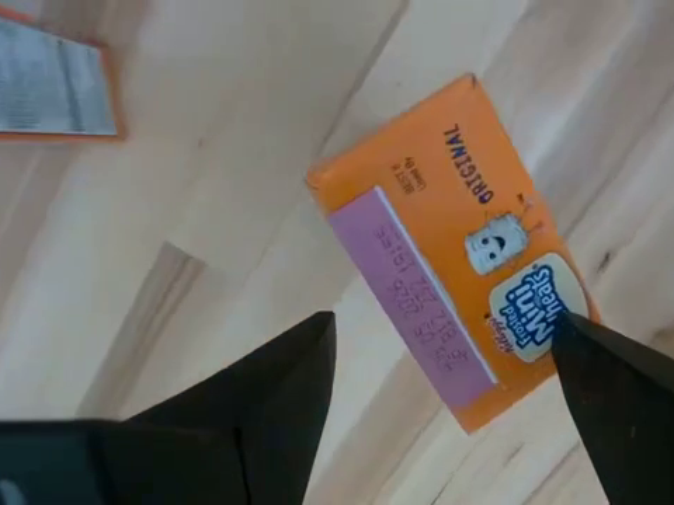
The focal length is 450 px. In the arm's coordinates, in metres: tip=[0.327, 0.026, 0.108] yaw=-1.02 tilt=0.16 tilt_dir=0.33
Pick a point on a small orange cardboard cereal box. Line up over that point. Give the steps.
Small orange cardboard cereal box: pixel (445, 267)
Spot straight below the gripper: (449, 331)
Error right in the image ≈ -0.001 m
Error up in the image ≈ 0.017 m
Image right, in the arm's axes = (cos(yaw), sin(yaw)) = (cos(-1.02), sin(-1.02)) = (0.523, -0.852)
Image up, in the arm's axes = (-sin(yaw), cos(yaw)) = (0.852, 0.523)
Move = error right × image right + error up × image up = -0.001 × (0.523, -0.852) + 0.017 × (0.852, 0.523) = (0.014, 0.010) m
New position = tip + move = (0.327, 0.026) + (0.014, 0.010) = (0.341, 0.036) m
Length of the move = √(0.014² + 0.010²) = 0.017 m
Lined up to begin with (within 0.02 m)? 0.017 < 0.02, so yes
